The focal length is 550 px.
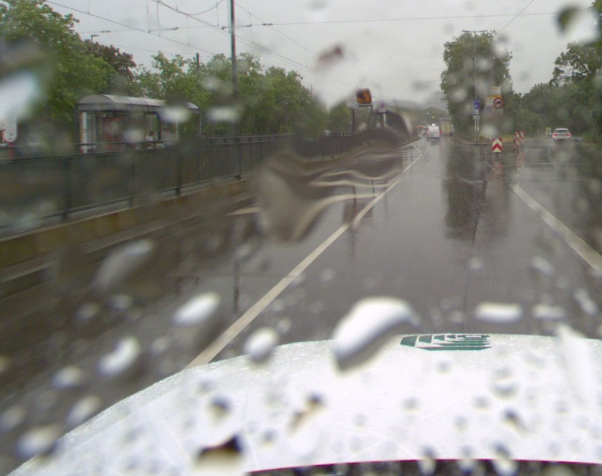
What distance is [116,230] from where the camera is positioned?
8.64 metres

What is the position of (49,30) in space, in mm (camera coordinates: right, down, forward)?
(-16470, -14142, 40441)

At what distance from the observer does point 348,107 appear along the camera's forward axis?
28135mm

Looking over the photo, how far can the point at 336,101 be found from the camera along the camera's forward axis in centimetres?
2813

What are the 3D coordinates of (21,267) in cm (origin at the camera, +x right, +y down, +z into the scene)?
(-273, 21, 669)

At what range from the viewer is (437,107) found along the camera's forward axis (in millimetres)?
27707

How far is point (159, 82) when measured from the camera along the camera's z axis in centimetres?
6165

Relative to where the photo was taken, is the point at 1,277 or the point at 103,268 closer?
the point at 1,277

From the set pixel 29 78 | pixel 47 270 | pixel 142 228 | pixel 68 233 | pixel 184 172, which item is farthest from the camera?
pixel 29 78

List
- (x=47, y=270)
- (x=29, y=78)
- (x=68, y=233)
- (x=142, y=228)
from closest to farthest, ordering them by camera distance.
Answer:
(x=47, y=270)
(x=68, y=233)
(x=142, y=228)
(x=29, y=78)

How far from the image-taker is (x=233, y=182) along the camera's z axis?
492 inches

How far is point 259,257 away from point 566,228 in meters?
4.40

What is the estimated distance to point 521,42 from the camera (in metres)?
25.5

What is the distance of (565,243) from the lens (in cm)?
667

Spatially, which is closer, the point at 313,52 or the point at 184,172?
the point at 184,172

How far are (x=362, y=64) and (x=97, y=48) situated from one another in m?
48.5

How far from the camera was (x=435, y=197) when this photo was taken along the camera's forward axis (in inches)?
1125

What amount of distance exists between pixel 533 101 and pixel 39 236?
81.8 feet

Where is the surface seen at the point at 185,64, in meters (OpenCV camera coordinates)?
(-15.07, -23.40, 77.02)

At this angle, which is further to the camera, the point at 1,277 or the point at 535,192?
the point at 535,192

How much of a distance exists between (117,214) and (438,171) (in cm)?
2219

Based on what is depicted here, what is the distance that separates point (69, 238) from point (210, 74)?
72513mm

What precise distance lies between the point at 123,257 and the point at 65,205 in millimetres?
946
